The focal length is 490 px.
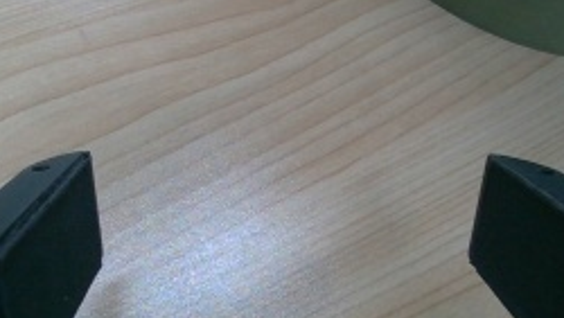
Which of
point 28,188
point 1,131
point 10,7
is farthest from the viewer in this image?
point 10,7

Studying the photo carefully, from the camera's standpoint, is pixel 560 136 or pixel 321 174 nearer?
pixel 321 174

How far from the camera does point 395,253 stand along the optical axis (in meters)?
0.138

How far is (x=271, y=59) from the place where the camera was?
17.0 cm

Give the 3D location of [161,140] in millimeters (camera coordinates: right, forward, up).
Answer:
(-36, 144, 5)

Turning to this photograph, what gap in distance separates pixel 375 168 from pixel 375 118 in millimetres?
20

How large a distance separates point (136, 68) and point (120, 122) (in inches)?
0.86

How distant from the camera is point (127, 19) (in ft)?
0.551

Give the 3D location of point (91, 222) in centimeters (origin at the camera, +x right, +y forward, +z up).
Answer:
(-3.9, 9.6, -1.3)

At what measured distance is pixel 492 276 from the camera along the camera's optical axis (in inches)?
3.97

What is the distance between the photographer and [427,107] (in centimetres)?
17.2

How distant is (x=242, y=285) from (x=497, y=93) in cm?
11.8

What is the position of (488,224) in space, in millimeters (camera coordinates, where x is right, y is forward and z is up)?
(43, 103, -14)

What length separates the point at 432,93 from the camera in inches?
6.90

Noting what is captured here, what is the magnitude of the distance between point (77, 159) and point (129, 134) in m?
0.050

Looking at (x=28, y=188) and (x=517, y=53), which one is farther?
(x=517, y=53)

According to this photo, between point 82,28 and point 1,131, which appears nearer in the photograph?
point 1,131

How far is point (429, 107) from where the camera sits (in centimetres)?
17.2

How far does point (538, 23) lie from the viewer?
0.189 m

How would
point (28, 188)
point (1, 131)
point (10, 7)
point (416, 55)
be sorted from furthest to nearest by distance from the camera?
1. point (416, 55)
2. point (10, 7)
3. point (1, 131)
4. point (28, 188)

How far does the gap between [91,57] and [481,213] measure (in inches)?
4.86

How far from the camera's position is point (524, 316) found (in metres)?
0.091
